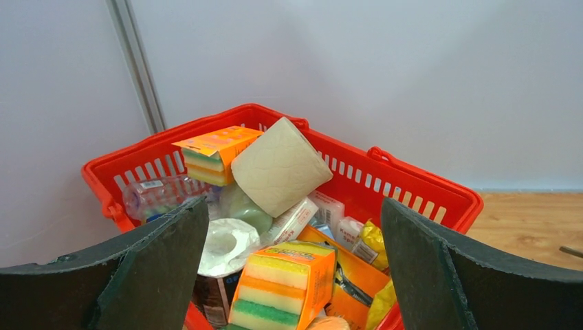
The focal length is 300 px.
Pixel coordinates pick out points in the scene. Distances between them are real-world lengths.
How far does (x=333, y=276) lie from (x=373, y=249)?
0.065 meters

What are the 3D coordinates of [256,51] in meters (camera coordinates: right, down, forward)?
(-0.082, -0.235, 0.596)

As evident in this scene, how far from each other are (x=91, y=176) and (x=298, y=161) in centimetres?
27.9

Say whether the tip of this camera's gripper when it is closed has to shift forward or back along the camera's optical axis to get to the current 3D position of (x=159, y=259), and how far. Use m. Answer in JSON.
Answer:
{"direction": "back", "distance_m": 0.054}

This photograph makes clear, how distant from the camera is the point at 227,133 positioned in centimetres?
50.9

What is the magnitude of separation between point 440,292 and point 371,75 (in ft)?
1.905

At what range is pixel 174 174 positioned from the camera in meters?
0.518

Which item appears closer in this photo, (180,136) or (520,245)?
(180,136)

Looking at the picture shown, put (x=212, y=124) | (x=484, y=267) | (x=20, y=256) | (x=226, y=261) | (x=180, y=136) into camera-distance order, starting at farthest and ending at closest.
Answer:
(x=212, y=124) → (x=180, y=136) → (x=20, y=256) → (x=226, y=261) → (x=484, y=267)

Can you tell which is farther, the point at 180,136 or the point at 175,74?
the point at 175,74

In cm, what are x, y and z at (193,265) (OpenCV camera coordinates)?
(-4.4, 4.2, 12.7)

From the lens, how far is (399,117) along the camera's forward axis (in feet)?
2.153

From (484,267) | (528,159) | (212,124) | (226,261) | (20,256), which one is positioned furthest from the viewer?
(528,159)

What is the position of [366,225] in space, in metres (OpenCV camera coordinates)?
(0.096, 0.079, 0.410)

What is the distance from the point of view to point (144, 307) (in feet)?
0.283

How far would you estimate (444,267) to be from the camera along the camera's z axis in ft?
0.282

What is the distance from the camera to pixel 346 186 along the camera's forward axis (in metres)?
0.481

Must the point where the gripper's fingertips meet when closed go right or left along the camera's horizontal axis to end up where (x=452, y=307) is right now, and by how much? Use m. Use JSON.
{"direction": "right", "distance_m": 0.044}

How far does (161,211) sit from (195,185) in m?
0.070

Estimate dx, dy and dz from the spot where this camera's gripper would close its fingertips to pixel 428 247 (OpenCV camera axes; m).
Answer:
(0.044, 0.009, -0.053)

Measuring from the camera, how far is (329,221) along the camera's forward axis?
1.613ft

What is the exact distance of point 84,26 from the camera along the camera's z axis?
0.475 m

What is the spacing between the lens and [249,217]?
431mm

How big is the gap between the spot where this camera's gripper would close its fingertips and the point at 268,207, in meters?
0.277

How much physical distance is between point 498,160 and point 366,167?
1.519 feet

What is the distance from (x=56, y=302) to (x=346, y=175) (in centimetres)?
43.4

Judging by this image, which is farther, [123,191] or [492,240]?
[492,240]
